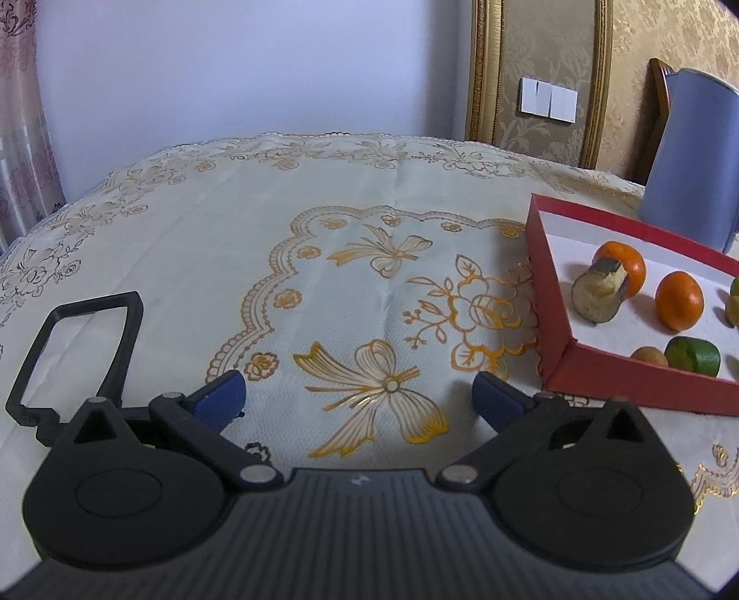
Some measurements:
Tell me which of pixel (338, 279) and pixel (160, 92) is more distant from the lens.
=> pixel (160, 92)
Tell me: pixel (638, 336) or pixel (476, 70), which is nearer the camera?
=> pixel (638, 336)
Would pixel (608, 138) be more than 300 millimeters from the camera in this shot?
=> yes
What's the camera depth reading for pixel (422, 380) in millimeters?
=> around 160 millimeters
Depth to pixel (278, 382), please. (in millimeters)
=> around 158 millimeters
